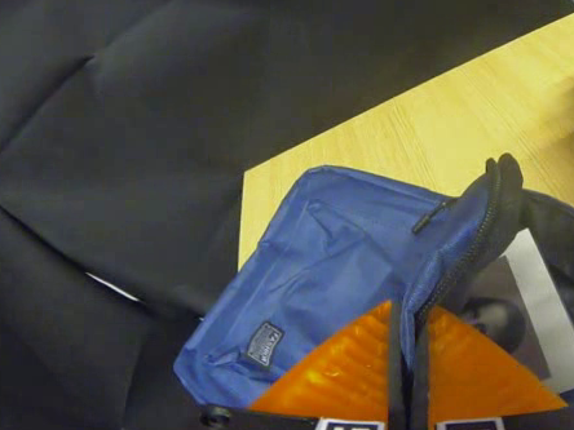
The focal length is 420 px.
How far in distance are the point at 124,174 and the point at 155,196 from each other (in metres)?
0.07

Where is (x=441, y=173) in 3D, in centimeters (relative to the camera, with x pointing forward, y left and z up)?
(49.5, -19.4, 5.7)

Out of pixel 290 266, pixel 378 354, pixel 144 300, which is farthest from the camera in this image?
pixel 144 300

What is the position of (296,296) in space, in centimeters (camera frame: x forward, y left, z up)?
(40.3, -0.7, -9.1)

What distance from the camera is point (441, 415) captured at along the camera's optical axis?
0.08 m

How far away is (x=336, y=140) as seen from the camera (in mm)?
632

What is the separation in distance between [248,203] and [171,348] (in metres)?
0.31

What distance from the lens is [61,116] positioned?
0.55 meters

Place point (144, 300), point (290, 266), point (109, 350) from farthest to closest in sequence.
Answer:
point (144, 300) > point (109, 350) > point (290, 266)

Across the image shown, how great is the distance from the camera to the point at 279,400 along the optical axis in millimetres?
94

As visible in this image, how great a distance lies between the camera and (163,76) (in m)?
0.55

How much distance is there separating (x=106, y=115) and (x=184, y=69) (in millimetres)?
149

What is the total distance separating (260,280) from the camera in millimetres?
438

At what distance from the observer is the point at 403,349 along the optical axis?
114 millimetres

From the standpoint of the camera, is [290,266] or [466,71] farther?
[466,71]

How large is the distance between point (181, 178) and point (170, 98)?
0.16 metres

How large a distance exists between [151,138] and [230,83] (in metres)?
0.17

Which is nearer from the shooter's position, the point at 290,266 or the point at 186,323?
the point at 290,266

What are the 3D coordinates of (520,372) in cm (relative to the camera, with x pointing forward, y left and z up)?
(9.0, -5.7, -5.1)

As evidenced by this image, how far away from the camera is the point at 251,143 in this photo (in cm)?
66.5

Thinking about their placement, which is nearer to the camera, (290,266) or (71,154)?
(290,266)

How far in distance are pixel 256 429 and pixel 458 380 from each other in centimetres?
5.3

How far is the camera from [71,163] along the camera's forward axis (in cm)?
59.2
